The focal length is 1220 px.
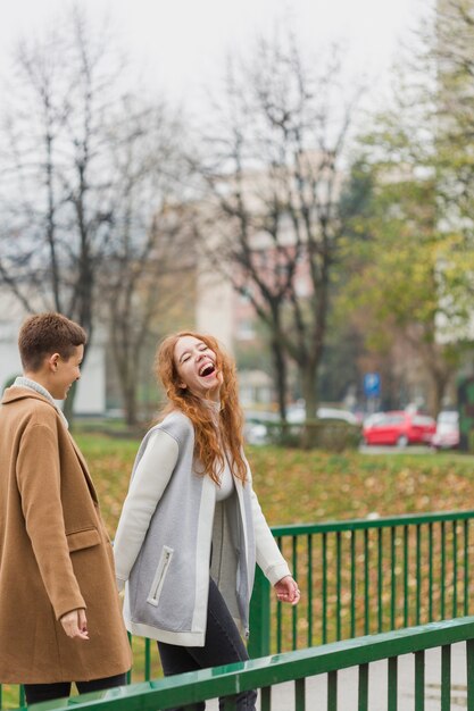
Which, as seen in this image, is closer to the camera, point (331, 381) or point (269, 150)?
point (269, 150)

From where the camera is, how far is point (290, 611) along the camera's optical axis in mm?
14289

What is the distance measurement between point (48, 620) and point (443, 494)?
15.6m

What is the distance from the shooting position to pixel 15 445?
3799mm

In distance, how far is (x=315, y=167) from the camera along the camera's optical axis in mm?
32531

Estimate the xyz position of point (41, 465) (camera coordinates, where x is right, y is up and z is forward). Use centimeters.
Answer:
(-60, -34, 373)

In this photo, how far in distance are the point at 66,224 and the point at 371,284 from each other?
8.14m

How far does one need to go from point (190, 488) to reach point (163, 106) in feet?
92.9

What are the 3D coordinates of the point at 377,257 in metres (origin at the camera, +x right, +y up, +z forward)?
(3.42, 2.39, 29.59)

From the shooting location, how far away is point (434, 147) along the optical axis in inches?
892

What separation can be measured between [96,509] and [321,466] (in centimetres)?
2044

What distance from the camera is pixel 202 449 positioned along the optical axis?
430 centimetres

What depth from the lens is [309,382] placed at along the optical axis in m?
32.9

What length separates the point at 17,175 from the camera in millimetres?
29594

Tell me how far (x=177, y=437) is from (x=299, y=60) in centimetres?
2633

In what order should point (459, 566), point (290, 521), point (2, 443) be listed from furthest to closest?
point (290, 521) → point (459, 566) → point (2, 443)

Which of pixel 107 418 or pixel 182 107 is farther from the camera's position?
pixel 107 418

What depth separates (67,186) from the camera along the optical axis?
98.4ft

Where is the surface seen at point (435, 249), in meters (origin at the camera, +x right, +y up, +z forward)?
(3.96, 2.12, 24.27)

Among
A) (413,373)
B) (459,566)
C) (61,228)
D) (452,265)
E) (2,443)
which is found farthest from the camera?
(413,373)

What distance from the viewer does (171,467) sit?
4.28 metres

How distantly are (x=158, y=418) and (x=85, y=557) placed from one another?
0.73 meters

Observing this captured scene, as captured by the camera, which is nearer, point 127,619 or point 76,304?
point 127,619
